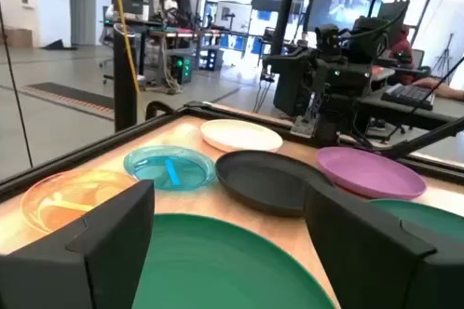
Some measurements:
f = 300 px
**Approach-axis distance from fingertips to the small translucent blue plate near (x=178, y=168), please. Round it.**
39 cm

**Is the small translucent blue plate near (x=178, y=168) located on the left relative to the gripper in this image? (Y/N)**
Y

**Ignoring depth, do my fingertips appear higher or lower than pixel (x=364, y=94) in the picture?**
lower

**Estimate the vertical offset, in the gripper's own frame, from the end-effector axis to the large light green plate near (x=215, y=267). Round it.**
down: 17 cm

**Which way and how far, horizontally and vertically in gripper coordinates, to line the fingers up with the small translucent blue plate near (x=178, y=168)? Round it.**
left: 5 cm and down: 17 cm

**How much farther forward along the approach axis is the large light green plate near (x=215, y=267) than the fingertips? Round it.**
16 cm

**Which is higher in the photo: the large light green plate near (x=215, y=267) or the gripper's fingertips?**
the gripper's fingertips

